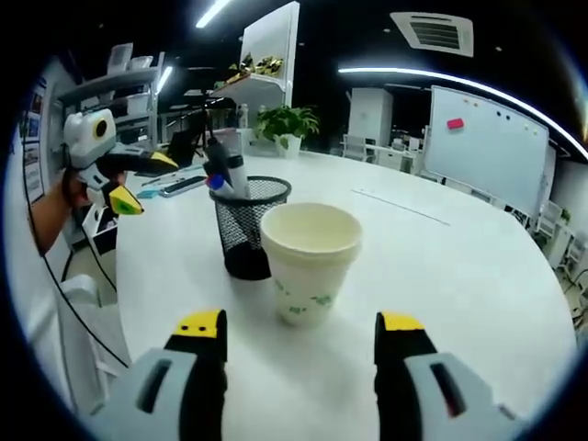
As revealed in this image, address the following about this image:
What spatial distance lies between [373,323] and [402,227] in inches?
9.78

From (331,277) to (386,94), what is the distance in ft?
20.143

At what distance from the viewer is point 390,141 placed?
518.7 cm

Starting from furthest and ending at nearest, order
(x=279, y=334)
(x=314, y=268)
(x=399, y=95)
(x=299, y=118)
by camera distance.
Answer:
(x=399, y=95) > (x=299, y=118) > (x=279, y=334) > (x=314, y=268)

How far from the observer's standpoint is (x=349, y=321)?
16.4 cm

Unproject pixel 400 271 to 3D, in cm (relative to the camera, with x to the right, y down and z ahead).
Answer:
(13.1, 6.8, 23.1)

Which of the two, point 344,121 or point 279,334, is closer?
point 279,334

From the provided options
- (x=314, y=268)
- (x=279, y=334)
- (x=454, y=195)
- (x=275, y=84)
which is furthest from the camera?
(x=275, y=84)

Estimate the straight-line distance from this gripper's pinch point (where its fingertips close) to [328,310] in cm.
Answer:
3.7

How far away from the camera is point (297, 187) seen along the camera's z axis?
20.94 inches

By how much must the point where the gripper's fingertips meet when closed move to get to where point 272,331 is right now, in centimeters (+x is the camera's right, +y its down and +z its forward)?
(-3.8, 4.3, 2.4)

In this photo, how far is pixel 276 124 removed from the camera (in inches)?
36.56

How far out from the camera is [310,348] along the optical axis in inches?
5.40

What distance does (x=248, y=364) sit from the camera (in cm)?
11.8

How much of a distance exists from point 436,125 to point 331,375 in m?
1.324

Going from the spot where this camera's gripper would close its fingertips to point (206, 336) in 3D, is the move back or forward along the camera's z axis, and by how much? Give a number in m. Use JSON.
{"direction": "back", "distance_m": 0.065}

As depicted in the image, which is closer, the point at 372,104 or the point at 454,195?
the point at 454,195

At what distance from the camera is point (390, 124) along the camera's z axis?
493.7 cm

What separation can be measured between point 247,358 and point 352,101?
20.697ft

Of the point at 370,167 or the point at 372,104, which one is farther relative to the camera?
the point at 372,104

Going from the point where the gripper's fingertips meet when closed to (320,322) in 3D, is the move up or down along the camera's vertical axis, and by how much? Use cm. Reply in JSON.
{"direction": "down", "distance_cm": 3.8}

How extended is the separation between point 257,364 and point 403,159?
130.99 inches

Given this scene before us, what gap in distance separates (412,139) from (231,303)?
5811mm

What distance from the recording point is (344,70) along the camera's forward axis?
341.2cm

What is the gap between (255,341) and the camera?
0.458 ft

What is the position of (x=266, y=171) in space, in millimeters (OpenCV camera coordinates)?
(-136, -190, 714)

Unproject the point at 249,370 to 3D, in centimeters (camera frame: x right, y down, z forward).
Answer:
(-4.1, 11.6, 11.3)
